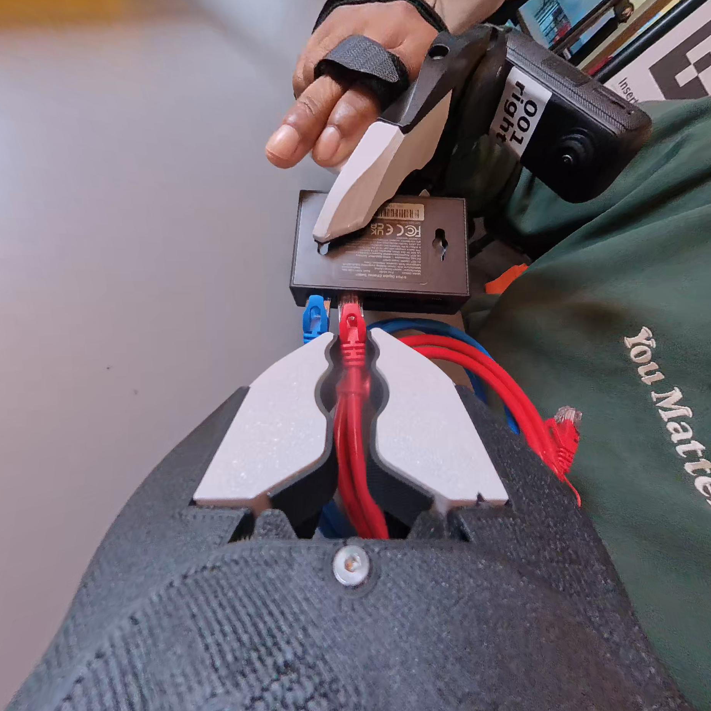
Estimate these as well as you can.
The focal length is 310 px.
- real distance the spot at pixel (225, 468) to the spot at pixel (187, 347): 0.104 meters
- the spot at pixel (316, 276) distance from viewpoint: 0.140 meters
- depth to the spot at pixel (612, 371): 0.233 meters
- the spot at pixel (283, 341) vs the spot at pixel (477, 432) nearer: the spot at pixel (477, 432)
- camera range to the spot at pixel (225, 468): 0.069 meters
